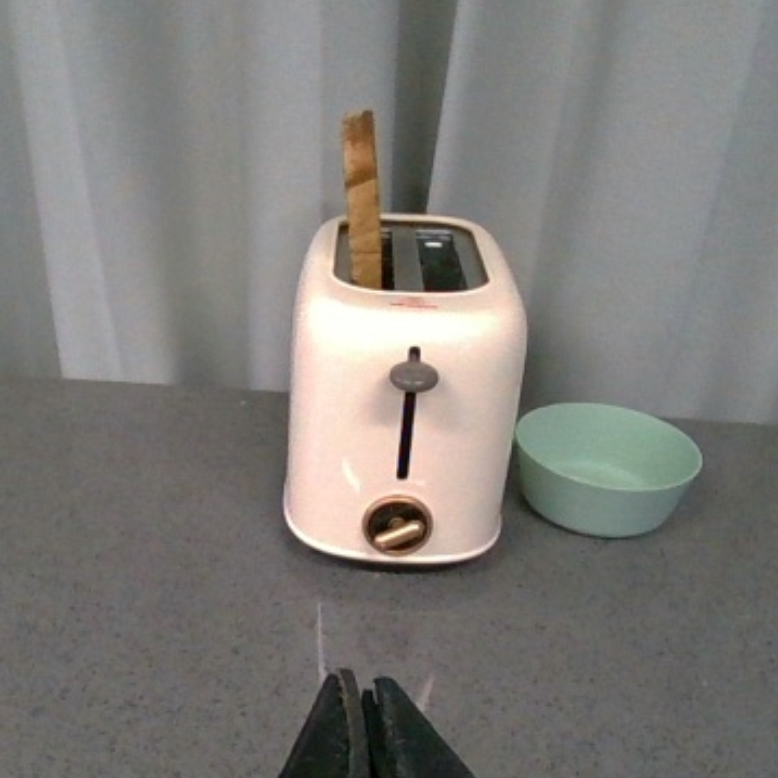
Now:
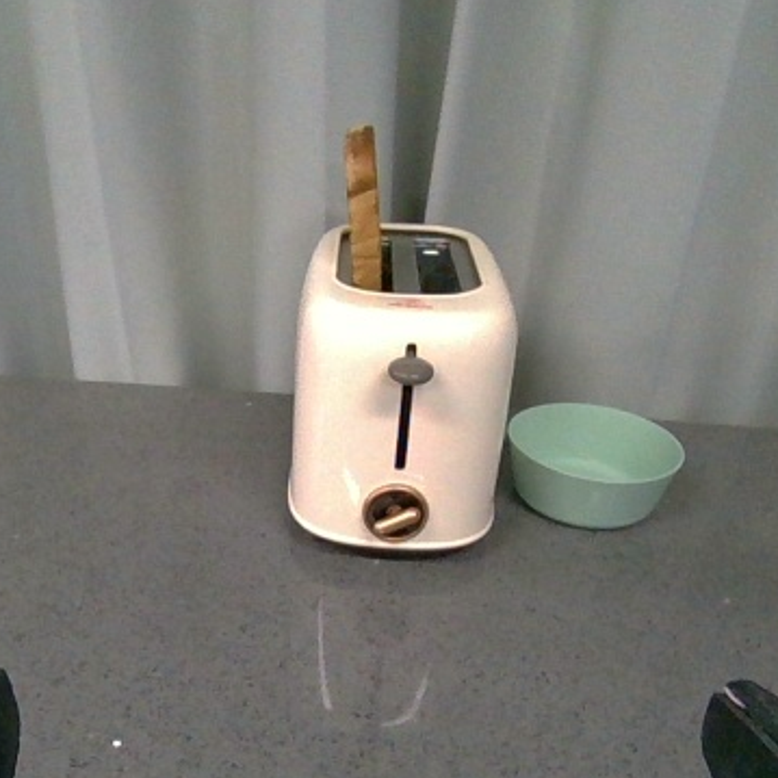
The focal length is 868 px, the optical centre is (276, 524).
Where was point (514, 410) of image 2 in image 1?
[523, 412]
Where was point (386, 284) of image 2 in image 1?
[387, 280]
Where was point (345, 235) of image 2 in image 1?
[343, 227]
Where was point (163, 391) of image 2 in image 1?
[154, 389]
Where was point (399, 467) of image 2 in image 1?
[402, 477]
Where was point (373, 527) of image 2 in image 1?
[374, 540]
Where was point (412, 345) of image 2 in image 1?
[415, 349]
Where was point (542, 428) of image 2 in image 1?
[552, 430]
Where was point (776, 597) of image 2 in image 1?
out of view
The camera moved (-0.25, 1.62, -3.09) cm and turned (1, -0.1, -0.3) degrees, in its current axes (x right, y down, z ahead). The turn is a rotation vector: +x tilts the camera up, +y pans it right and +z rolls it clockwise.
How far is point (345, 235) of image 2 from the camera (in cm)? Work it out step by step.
Match in image 1: (343, 227)
Lens distortion: small
Without the rotation = (343, 227) rotated by (-1, 0.1, 0.3) degrees = (346, 244)
Disparity in y = 244 - 235 = 9 px, too small to triangulate
Estimated depth ~ 61.8 cm
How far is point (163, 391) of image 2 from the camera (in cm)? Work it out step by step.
Match in image 1: (154, 389)
Lens distortion: small
Without the rotation = (154, 389) rotated by (-1, 0.1, 0.3) degrees = (157, 404)
Disparity in y = 404 - 391 = 13 px
Pixels from centre = 404 - 524 = -120 px
Depth = (focal length * move down - pixels from centre * move ahead) / disparity = (868 * 1.62 - (-120) * (-3.09)) / 13 = (1406.16 - 370.8) / 13 = 1035.36 / 13 = 79.6 cm
